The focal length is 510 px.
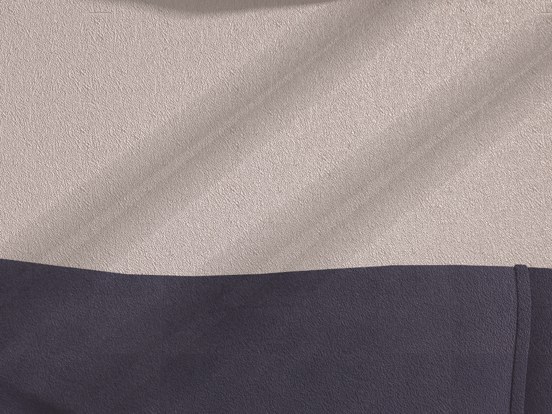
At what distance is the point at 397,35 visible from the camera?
35.5 inches

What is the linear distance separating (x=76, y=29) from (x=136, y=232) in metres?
0.37

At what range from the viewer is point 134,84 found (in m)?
0.91

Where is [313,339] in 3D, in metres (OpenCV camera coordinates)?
(0.06, 0.23, 0.88)

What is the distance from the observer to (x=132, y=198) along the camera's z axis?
2.97 feet

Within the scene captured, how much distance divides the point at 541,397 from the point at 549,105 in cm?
51

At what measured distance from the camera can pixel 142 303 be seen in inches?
35.1

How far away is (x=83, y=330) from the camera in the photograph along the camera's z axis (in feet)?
2.90

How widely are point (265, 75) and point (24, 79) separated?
1.40ft

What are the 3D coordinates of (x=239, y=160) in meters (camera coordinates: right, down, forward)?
(-0.06, -0.08, 0.90)

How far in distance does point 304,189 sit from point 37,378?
56 centimetres

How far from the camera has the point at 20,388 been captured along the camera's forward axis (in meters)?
0.87

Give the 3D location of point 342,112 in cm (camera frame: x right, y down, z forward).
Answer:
(12, -17, 90)

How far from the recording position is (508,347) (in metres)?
0.87

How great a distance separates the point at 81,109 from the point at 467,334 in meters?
0.78

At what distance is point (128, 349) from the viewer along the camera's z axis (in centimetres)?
88

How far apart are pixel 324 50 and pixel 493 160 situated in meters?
0.36

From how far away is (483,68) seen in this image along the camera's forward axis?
2.95 feet
